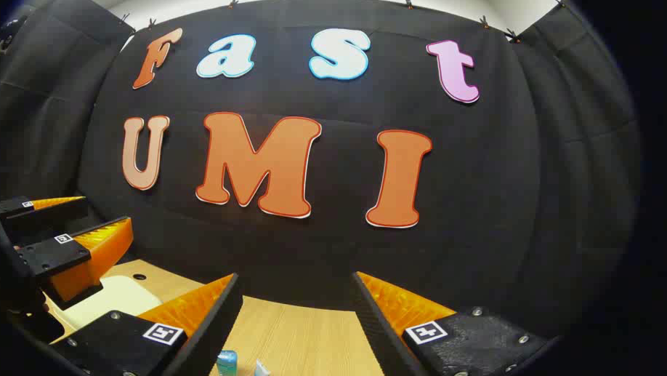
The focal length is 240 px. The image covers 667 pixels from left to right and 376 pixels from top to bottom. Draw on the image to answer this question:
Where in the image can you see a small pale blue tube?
[261,375]

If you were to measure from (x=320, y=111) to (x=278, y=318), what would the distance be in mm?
699

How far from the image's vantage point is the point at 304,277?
25.01 inches

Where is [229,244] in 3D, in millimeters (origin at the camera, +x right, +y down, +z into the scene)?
(-295, 186, 633)

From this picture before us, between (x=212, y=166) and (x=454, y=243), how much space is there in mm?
740

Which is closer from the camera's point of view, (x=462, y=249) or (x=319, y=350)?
(x=319, y=350)

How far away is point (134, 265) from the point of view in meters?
0.662

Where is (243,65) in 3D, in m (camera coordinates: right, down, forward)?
(-0.250, -0.422, 0.599)

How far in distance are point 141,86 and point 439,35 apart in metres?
1.089

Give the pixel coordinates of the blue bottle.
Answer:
[227,366]

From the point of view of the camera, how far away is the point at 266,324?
580mm

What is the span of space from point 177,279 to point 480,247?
104.4cm

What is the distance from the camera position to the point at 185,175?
2.043 feet

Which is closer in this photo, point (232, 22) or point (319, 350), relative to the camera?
point (319, 350)

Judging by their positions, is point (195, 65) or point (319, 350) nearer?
point (319, 350)

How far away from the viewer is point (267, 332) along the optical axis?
544mm

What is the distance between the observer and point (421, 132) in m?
0.597

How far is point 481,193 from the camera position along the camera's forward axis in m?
0.609

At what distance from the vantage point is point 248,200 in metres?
0.614

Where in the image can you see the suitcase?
(106,297)
